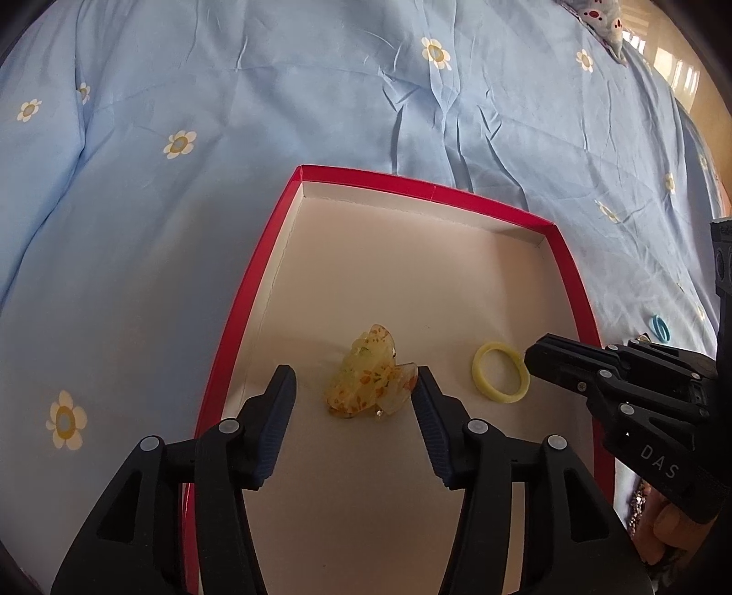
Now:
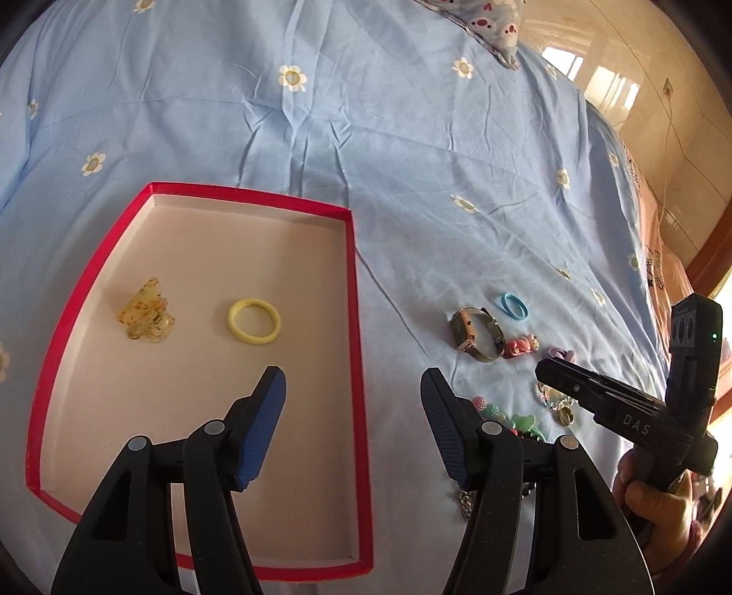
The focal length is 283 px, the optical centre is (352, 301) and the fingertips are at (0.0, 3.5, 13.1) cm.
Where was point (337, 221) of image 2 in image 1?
[538, 235]
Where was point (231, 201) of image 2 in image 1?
[416, 198]
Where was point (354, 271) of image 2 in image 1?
[585, 301]
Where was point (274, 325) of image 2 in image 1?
[520, 376]
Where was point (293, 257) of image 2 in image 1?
[512, 281]
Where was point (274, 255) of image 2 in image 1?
[493, 277]
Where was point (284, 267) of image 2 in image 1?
[508, 293]
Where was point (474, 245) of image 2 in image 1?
[632, 264]
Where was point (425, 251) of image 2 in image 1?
[599, 270]
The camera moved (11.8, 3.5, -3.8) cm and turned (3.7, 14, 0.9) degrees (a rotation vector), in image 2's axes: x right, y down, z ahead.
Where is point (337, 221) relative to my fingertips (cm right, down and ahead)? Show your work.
Match in image 1: (538, 235)
Lens distortion: too large to triangulate
Depth ≈ 26.5 cm
Right of the camera ≈ -1.5 cm
Down from the camera ≈ -7.7 cm
Offset = (right, down, depth) − fingertips = (-1.5, -7.7, 26.5) − (0.0, 3.5, 13.1) = (-1.5, -11.2, 13.4) cm
Is that point where the fingertips would close? no
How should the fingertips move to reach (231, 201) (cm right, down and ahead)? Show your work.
Match in image 1: (416, 198)
Lens distortion: too large to triangulate
Depth ≈ 23.6 cm
Right of the camera ≈ -11.4 cm
Down from the camera ≈ -9.4 cm
Offset = (right, down, depth) − fingertips = (-11.4, -9.4, 23.6) − (0.0, 3.5, 13.1) = (-11.4, -12.9, 10.5) cm
Is that point where the fingertips would close? no
